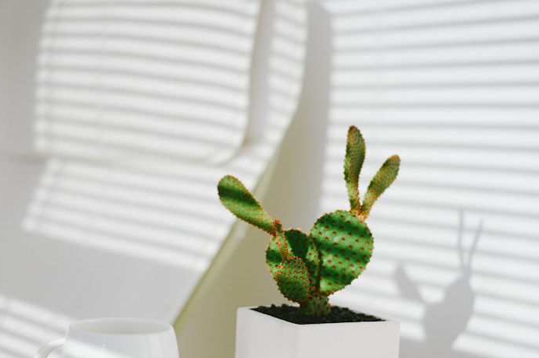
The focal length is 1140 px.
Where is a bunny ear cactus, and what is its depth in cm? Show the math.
Pixel: (324, 239)
Endpoints: (273, 276), (399, 158)
Span in pixels = sqrt((399 - 273)^2 + (276 - 158)^2) = 173 px
Real span: about 14.6 cm
Depth = focal length * real span / span in pixels = 1140 * 14.6 / 173 = 96.2 cm
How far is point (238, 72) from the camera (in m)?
1.342
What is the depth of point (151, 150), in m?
1.410
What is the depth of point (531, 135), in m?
1.147
